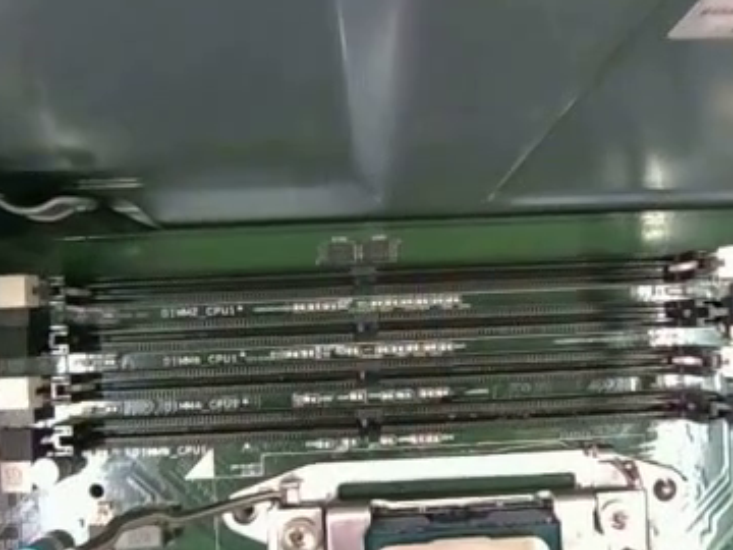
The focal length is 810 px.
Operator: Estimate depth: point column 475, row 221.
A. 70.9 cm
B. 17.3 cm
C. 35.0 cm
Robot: B.
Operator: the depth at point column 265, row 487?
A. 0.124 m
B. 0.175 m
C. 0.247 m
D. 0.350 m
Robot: B.
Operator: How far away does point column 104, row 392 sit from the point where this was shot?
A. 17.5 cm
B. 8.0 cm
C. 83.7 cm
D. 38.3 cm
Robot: A.
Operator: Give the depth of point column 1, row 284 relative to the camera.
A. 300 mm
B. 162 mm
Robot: B.
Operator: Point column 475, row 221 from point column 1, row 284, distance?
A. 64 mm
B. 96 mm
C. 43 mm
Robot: B.
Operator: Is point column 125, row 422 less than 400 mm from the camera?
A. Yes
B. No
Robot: A.
